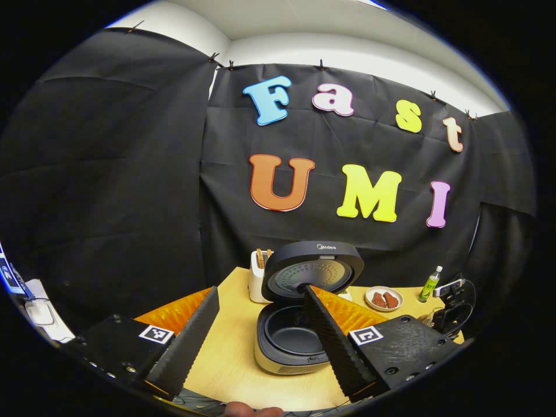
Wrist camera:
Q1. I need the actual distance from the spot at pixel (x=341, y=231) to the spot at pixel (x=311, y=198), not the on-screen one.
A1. 24.2 cm or so.

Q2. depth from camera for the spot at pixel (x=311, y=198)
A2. Roughly 87.9 cm.

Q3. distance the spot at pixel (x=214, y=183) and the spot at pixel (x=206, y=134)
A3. Looks like 30.7 cm.

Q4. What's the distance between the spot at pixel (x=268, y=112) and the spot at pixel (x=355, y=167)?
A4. Close to 54.3 cm.

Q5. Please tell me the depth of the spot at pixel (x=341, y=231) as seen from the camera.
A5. Approximately 87.8 cm.

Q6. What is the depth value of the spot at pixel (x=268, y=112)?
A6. It's roughly 84.3 cm from the lens.

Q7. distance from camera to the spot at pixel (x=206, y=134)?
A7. Looks like 85.4 cm.

